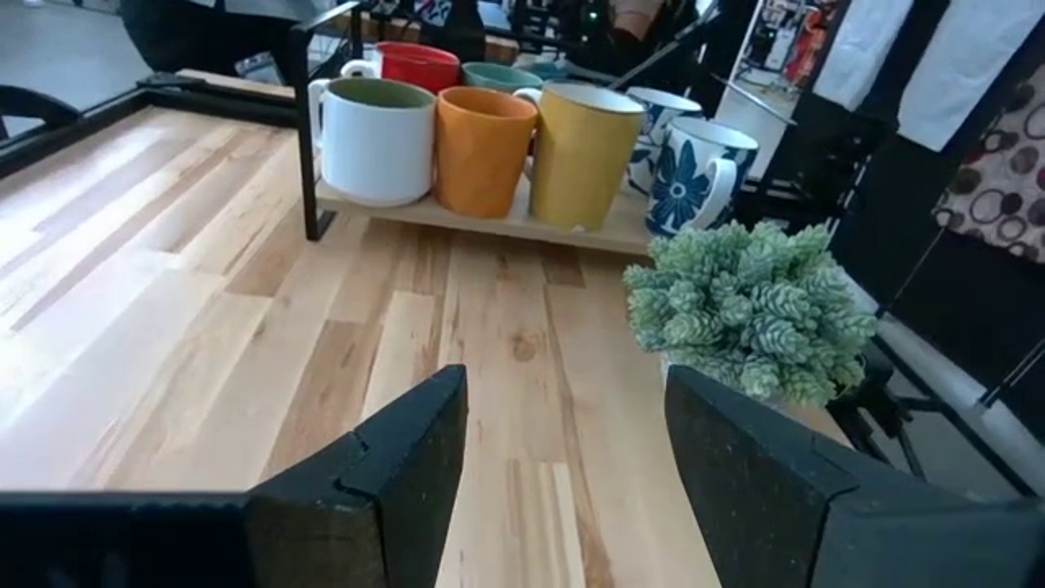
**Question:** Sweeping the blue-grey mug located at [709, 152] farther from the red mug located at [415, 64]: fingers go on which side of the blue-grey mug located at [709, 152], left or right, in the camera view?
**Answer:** left

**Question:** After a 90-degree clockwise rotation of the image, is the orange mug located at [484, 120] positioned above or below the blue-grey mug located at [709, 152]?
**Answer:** above

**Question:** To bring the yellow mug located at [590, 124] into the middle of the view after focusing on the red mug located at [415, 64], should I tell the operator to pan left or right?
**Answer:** right

